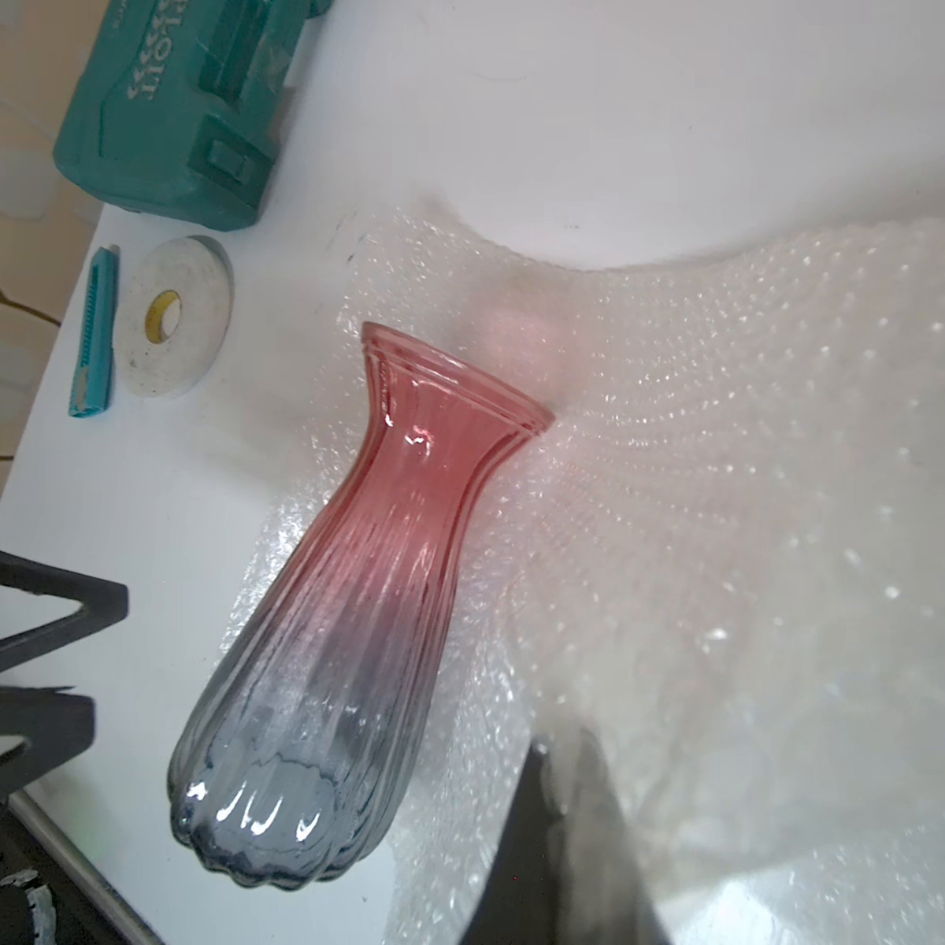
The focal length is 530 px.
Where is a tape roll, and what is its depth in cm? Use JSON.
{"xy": [162, 356], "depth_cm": 41.7}
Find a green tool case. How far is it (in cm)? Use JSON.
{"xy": [162, 146], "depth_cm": 37.7}
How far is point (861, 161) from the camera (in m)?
0.255
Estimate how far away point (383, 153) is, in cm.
37.3
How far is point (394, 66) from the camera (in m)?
0.385
